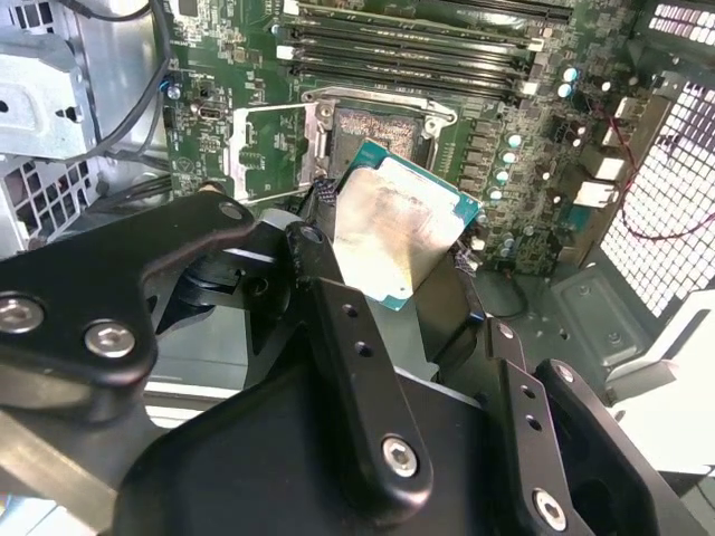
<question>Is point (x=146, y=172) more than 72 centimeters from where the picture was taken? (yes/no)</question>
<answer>No</answer>
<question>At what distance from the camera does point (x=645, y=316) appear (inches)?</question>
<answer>About 10 inches</answer>
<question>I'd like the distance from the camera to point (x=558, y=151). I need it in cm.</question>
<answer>About 30 centimeters</answer>
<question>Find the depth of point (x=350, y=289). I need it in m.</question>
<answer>About 0.09 meters</answer>
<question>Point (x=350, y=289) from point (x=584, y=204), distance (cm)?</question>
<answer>About 26 centimeters</answer>
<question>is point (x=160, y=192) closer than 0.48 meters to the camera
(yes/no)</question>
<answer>Yes</answer>
